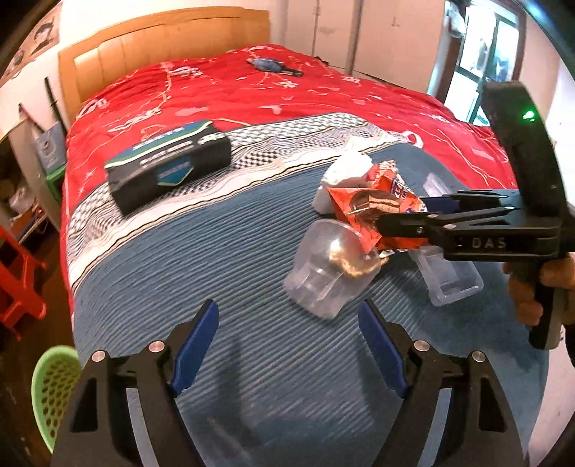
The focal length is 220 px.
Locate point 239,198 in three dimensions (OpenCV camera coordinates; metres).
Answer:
(-0.053, -0.052, 0.239)

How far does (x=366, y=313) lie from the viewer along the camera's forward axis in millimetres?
103

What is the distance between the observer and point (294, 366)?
5.21 inches

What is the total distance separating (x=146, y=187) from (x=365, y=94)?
0.900 metres

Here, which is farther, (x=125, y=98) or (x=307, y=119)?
(x=125, y=98)

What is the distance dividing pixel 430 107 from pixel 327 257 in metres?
1.224

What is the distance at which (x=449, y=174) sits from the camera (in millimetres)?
335

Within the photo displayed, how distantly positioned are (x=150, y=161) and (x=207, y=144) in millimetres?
77

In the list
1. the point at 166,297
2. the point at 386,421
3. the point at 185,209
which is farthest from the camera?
the point at 185,209

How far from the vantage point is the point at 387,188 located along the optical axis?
18.0 cm

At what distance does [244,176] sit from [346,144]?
0.204 meters

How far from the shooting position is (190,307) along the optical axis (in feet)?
0.509

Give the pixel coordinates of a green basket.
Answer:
(54, 388)

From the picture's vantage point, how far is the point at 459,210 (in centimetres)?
15.5

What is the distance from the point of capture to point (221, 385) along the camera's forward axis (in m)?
0.121

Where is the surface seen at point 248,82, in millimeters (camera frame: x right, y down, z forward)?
(-169, -714, 777)

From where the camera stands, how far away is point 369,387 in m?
0.121

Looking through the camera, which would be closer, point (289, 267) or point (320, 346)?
point (320, 346)
